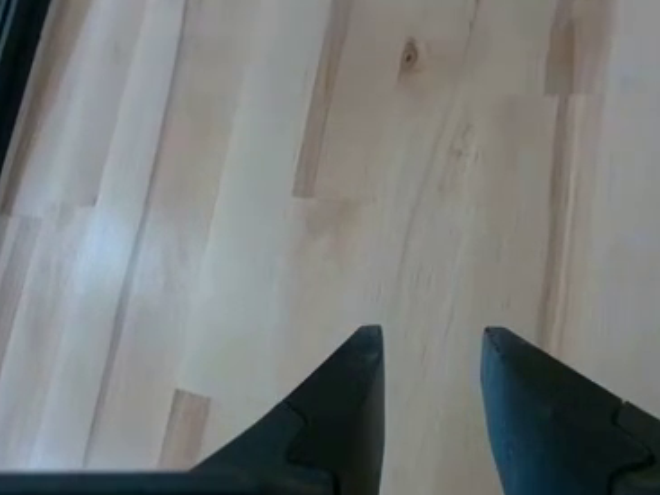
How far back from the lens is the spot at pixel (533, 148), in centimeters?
21.7
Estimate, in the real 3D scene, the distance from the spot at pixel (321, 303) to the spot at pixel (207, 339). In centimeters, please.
6.2
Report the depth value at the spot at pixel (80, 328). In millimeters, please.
320
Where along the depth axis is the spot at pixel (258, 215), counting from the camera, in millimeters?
276
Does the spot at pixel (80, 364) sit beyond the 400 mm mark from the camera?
no
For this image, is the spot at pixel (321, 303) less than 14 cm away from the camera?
no
